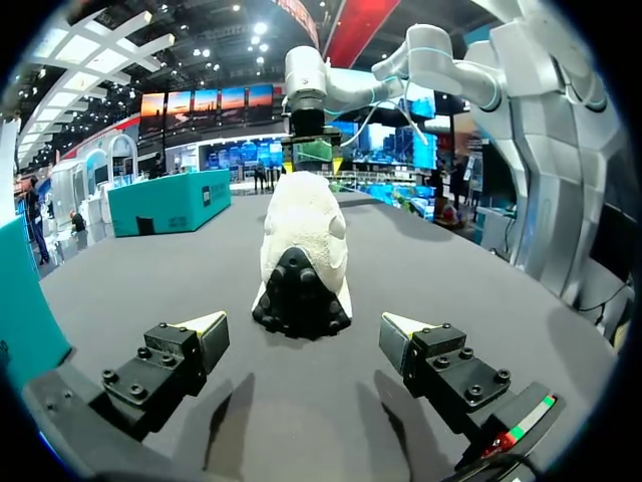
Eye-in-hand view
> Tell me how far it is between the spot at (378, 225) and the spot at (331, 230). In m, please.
0.366
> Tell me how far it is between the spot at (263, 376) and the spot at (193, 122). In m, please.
5.710
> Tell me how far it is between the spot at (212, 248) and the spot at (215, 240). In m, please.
0.043
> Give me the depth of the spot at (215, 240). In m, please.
0.392
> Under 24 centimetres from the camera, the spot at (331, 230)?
Yes
